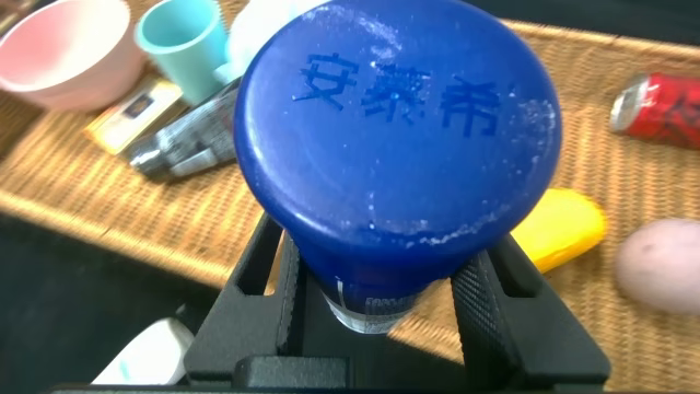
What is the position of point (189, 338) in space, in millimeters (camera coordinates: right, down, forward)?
(-125, 109, 280)

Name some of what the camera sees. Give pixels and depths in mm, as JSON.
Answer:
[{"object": "yellow fruit", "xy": [560, 228], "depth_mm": 256}, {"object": "red can", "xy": [660, 106], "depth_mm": 293}]

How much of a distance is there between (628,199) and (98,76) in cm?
51.7

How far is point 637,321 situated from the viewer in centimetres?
26.5

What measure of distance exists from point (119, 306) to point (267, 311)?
30.6 cm

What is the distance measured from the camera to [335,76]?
0.073 metres

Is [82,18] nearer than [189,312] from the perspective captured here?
No

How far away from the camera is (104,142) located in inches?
14.44

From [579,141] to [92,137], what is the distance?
52.1 cm

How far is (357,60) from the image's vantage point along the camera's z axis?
7.5 cm

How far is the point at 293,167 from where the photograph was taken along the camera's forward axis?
6.7 cm

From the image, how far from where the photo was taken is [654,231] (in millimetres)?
247

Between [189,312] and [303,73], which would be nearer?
[303,73]

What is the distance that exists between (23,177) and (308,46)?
1.543 feet

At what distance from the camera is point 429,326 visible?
21.8cm

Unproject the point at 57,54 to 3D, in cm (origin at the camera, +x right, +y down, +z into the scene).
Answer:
(-33.9, -17.1, 41.0)

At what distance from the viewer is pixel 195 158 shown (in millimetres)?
331
